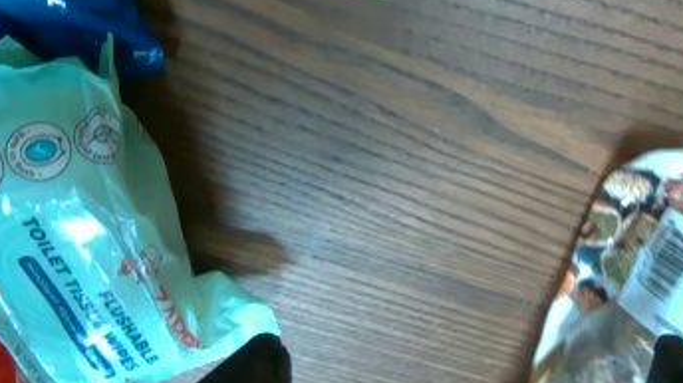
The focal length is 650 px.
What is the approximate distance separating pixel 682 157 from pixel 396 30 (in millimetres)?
111

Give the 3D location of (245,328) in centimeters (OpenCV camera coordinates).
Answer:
(-3.0, 4.5, 22.7)

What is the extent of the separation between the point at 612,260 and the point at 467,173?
6.5 centimetres

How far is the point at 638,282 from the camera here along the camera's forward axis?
0.221 meters

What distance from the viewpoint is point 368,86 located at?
208 millimetres

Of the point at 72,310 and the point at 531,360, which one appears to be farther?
the point at 531,360

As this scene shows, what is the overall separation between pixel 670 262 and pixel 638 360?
0.036 meters

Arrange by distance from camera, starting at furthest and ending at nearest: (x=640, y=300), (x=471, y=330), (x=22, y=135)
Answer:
(x=471, y=330) > (x=640, y=300) > (x=22, y=135)

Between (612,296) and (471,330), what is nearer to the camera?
(612,296)

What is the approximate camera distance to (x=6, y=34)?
17.6 cm

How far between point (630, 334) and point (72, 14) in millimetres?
198

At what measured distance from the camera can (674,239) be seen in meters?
0.213

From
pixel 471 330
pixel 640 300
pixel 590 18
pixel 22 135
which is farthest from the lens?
pixel 471 330

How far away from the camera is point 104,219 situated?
0.179 metres

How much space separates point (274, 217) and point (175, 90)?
5.4 cm

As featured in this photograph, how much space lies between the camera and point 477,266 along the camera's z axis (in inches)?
9.44

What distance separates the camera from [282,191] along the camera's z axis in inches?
8.97

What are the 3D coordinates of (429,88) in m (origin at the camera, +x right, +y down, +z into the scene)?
(0.029, -0.034, 0.207)

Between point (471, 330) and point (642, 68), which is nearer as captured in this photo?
point (642, 68)

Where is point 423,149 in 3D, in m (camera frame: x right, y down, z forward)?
(0.029, -0.014, 0.218)

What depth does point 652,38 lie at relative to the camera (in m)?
0.195

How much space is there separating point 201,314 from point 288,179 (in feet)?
0.165

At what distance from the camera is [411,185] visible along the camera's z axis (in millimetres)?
225
